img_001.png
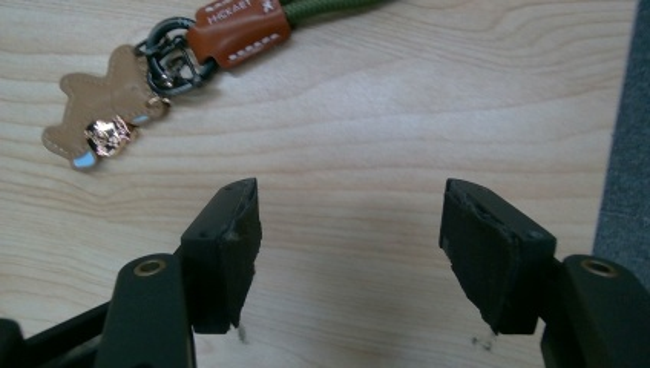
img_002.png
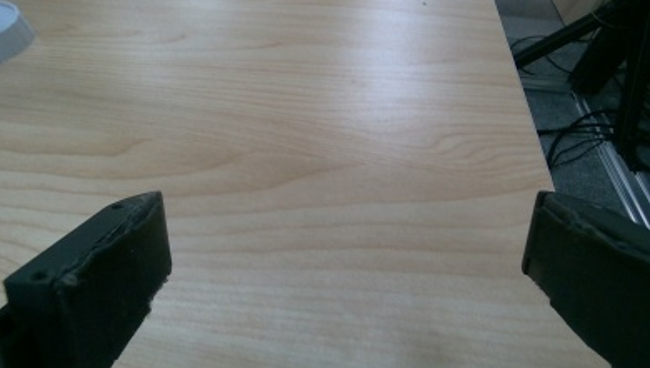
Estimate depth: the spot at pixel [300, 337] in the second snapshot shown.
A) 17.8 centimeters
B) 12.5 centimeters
B
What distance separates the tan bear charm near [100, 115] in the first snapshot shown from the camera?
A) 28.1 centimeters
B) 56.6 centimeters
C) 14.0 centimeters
C
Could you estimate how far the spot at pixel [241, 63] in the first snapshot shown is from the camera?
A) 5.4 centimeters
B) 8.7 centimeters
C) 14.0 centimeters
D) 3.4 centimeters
C
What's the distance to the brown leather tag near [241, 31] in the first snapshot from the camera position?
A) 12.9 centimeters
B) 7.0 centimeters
A
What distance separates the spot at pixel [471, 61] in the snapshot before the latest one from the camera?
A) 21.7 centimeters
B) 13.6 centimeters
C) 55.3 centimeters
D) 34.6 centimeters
B
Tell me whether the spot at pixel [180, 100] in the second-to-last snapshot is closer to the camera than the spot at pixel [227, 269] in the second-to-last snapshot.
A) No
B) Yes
A
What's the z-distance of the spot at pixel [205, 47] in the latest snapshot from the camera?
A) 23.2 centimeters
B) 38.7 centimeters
A
